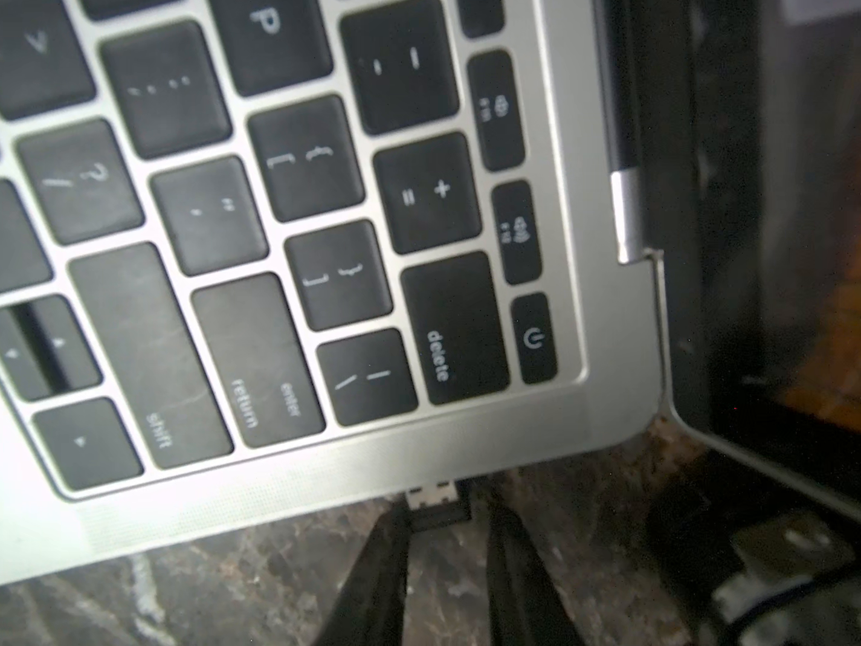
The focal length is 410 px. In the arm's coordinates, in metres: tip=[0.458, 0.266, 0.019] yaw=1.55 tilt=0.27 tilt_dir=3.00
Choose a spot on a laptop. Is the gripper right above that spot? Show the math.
Laptop: pixel (292, 249)
Where the gripper would land: (444, 525)
Error right in the picture ≈ -0.028 m
Error up in the picture ≈ 0.061 m
Picture right, in the arm's axes = (cos(yaw), sin(yaw)) = (cos(1.55), sin(1.55)) = (0.021, 1.000)
Picture up, in the arm's axes = (-sin(yaw), cos(yaw)) = (-1.000, 0.021)
Move = error right × picture right + error up × picture up = -0.028 × (0.021, 1.000) + 0.061 × (-1.000, 0.021) = (-0.062, -0.027) m
New position = tip + move = (0.458, 0.266) + (-0.062, -0.027) = (0.396, 0.239) m
Distance to move = √((-0.062)² + (-0.027)²) = 0.068 m
Lined up (within 0.02 m)? 0.068 ≥ 0.02, so no
